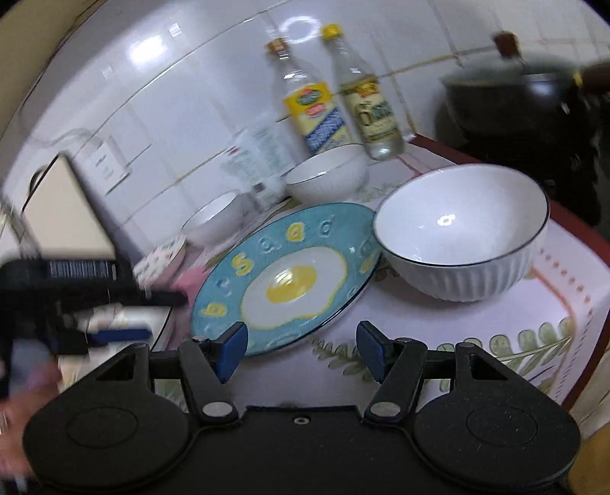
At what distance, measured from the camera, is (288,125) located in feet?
1.498

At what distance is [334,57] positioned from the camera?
1.233 ft

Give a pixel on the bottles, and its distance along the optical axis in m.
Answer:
(319, 117), 0.398 m

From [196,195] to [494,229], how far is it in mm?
507

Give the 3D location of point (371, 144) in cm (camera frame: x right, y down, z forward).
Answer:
(11.5, -19.8, 42.8)

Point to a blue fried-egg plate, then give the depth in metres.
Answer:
(281, 278), 0.288 metres

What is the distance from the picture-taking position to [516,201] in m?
0.151

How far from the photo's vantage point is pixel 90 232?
0.502 m

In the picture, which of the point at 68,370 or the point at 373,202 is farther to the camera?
the point at 68,370

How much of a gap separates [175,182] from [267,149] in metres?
0.200

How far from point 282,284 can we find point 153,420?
9.12 inches

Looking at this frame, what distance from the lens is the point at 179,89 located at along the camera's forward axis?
1.331ft

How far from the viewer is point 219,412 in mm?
55

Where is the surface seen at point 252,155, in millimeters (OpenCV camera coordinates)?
(-81, -184, 452)

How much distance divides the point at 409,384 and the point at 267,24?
0.532 metres

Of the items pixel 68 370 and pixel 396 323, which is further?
pixel 68 370

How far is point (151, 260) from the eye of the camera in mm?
560

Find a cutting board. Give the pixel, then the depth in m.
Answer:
[68, 213], 0.482 m

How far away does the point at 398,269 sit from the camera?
0.512ft

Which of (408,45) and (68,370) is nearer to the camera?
(408,45)
